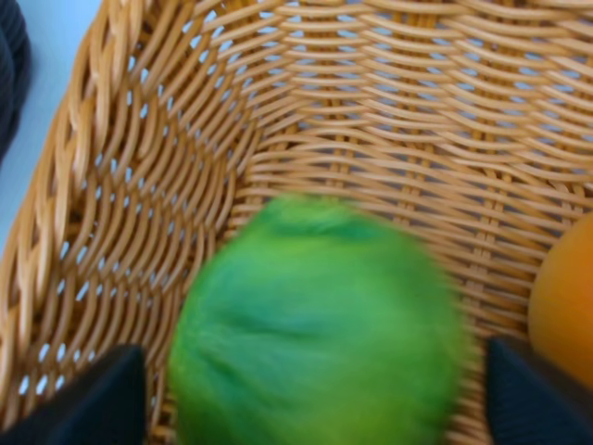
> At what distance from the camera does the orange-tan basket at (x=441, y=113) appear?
18.4 cm
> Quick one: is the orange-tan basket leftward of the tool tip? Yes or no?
no
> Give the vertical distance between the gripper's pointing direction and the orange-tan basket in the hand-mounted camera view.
up by 3.8 cm
